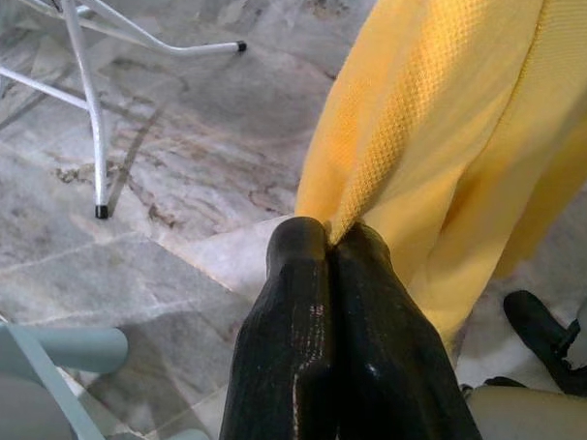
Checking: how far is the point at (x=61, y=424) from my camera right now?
It's roughly 45.7 centimetres from the lens.
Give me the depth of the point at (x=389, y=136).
Roughly 7.3 centimetres from the viewpoint.
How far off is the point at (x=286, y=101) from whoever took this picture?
96.4 centimetres, roughly.
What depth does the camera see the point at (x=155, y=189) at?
Roughly 89.9 centimetres from the viewpoint.
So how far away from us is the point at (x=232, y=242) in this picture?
Roughly 82.7 centimetres.
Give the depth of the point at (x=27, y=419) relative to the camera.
42.1 centimetres.
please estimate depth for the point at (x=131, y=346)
I'd say 76.7 centimetres.
